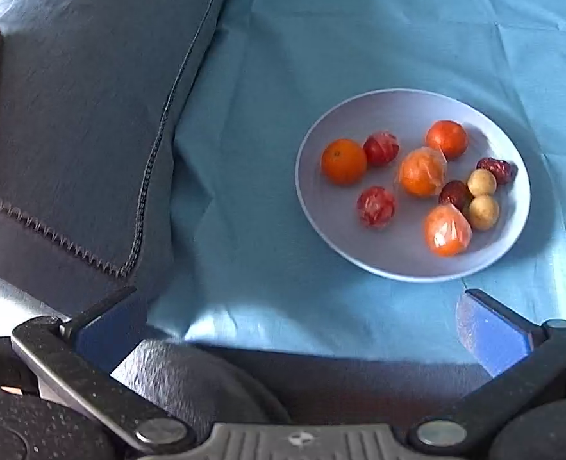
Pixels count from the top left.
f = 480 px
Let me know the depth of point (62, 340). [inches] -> 3.7
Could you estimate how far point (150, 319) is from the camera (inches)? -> 13.2
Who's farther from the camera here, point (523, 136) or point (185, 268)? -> point (523, 136)
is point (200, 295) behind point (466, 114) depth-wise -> Nope
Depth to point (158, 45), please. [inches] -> 15.5
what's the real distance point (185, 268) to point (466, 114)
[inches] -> 10.9
